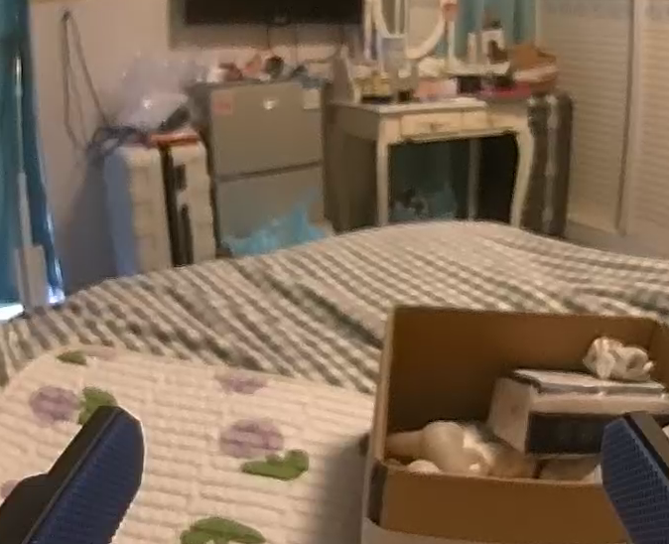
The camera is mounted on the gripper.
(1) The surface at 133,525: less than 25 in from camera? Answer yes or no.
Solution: Yes
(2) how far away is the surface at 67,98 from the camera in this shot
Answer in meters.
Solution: About 1.942 m from the camera.
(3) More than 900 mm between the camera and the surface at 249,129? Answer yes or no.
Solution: Yes
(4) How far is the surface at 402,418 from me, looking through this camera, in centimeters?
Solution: Depth: 47.8 cm.
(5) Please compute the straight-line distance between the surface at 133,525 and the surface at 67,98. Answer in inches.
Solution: 75.9 in or so.
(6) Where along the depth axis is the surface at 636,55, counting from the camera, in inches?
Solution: 89.2 in.
